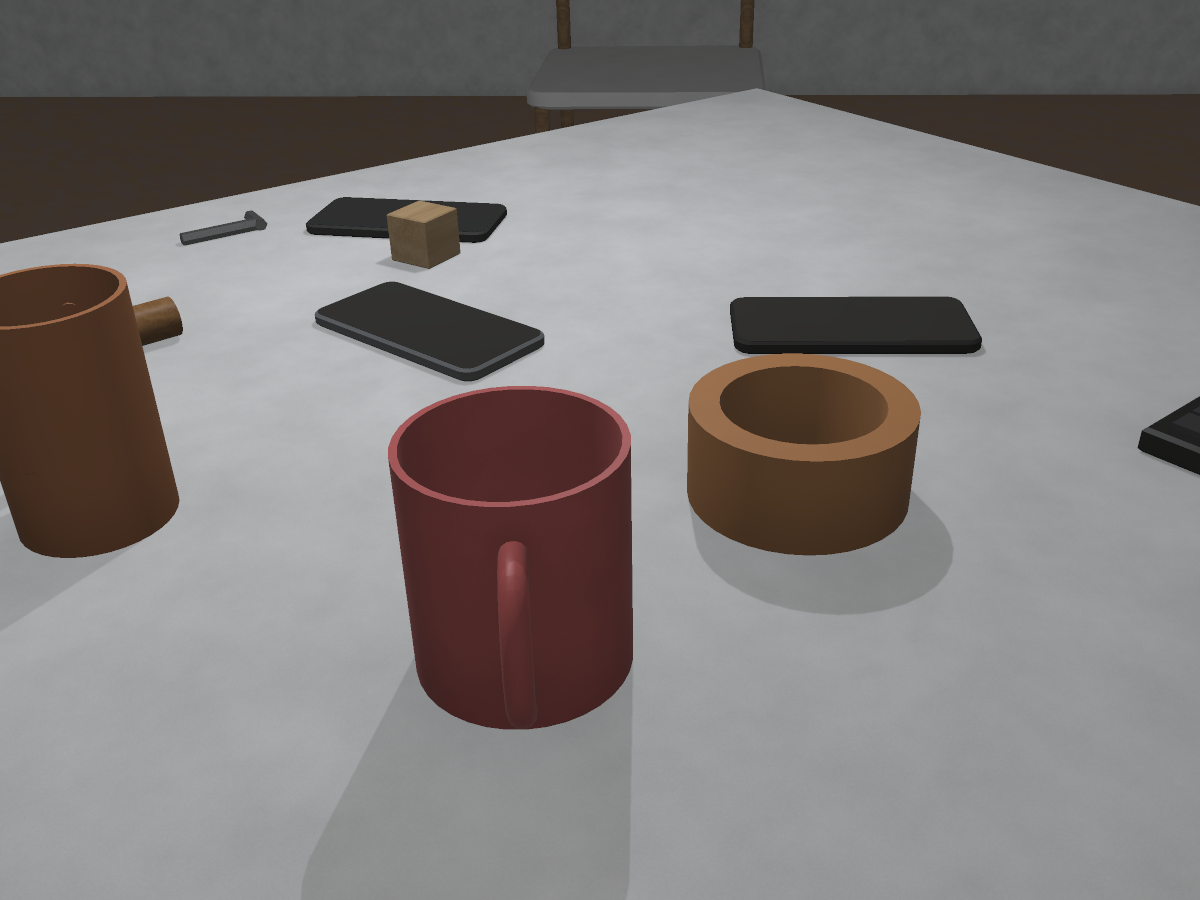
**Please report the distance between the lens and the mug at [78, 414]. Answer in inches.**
19.3

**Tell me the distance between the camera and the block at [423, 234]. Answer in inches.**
31.6

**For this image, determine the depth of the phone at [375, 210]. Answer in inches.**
35.6

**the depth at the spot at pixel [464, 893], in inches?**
14.2

